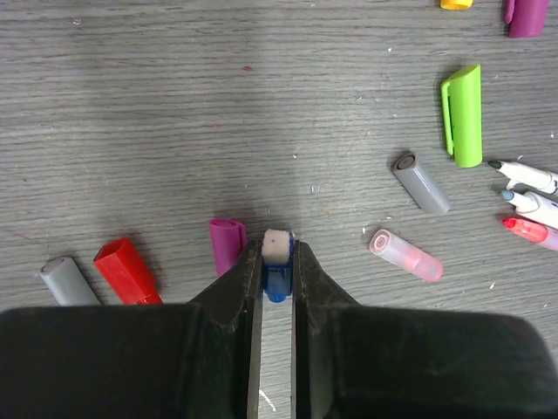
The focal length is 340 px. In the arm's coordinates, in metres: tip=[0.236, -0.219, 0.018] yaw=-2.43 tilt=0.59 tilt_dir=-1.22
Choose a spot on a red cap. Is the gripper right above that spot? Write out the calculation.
Red cap: pixel (119, 262)
Where the gripper would land: (274, 249)
Gap right in the image ≈ -0.062 m
Gap up in the image ≈ 0.003 m
Image right, in the arm's axes = (cos(yaw), sin(yaw)) = (cos(-2.43), sin(-2.43)) = (-0.757, -0.653)
Image up, in the arm's axes = (-sin(yaw), cos(yaw)) = (0.653, -0.757)
Move = gap right × image right + gap up × image up = -0.062 × (-0.757, -0.653) + 0.003 × (0.653, -0.757) = (0.049, 0.038) m
New position = tip + move = (0.236, -0.219) + (0.049, 0.038) = (0.285, -0.181) m
Distance to move = √(0.049² + 0.038²) = 0.062 m
Lined up (within 0.02 m)? 0.062 ≥ 0.02, so no
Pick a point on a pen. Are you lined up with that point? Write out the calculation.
Pen: pixel (543, 181)
Where the gripper would land: (274, 249)
Gap right in the image ≈ 0.133 m
Gap up in the image ≈ 0.025 m
Image right, in the arm's axes = (cos(yaw), sin(yaw)) = (cos(-2.43), sin(-2.43)) = (-0.757, -0.653)
Image up, in the arm's axes = (-sin(yaw), cos(yaw)) = (0.653, -0.757)
Move = gap right × image right + gap up × image up = 0.133 × (-0.757, -0.653) + 0.025 × (0.653, -0.757) = (-0.084, -0.106) m
New position = tip + move = (0.236, -0.219) + (-0.084, -0.106) = (0.152, -0.325) m
Distance to move = √((-0.084)² + (-0.106)²) = 0.135 m
Lined up (within 0.02 m)? 0.135 ≥ 0.02, so no
